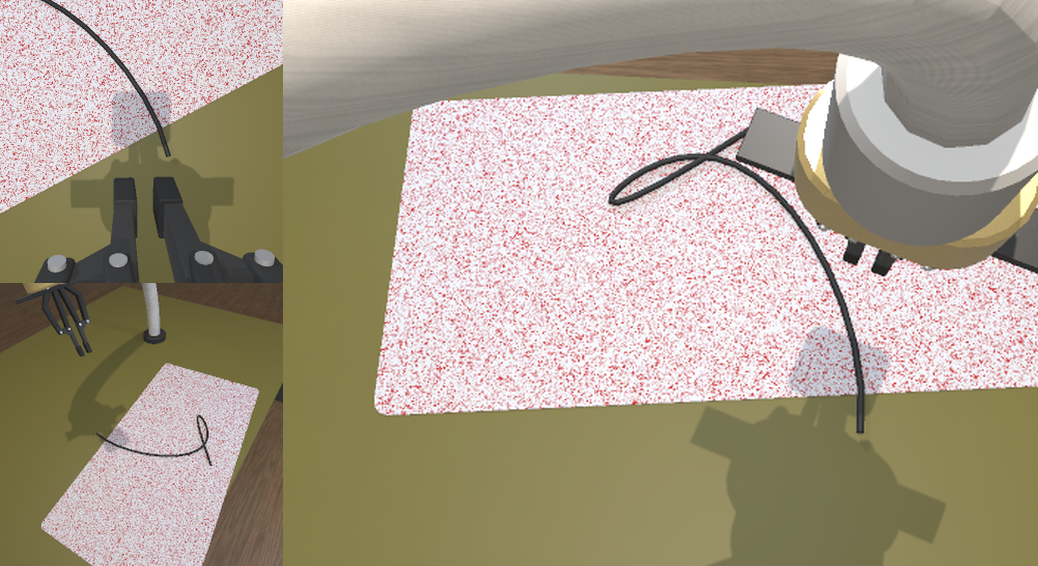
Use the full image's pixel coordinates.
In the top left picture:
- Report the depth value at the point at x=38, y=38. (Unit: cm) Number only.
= 35.8
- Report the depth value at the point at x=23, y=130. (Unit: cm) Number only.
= 35.7
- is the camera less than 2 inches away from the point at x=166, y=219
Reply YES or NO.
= NO
